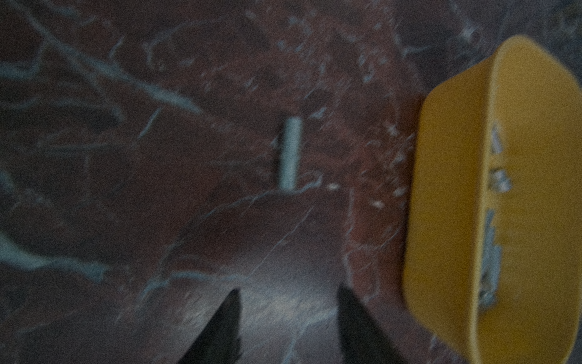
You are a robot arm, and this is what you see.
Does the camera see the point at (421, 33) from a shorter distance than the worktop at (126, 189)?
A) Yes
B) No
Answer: B) No
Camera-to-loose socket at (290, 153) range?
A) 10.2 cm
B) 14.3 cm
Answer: B) 14.3 cm
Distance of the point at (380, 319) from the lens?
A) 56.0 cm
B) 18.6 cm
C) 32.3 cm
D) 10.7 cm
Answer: B) 18.6 cm
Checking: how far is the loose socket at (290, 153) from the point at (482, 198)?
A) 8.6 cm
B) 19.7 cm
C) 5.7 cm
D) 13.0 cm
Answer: D) 13.0 cm
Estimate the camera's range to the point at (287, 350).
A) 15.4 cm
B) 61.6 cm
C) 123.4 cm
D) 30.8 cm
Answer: A) 15.4 cm
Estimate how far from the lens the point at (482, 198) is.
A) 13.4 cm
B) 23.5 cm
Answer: A) 13.4 cm
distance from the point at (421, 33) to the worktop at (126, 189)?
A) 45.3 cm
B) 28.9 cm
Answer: B) 28.9 cm
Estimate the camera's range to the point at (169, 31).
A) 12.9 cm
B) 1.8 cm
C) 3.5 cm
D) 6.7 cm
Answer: A) 12.9 cm
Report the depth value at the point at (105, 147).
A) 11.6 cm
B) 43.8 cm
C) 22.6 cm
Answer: A) 11.6 cm
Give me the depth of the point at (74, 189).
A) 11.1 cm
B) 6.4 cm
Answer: A) 11.1 cm
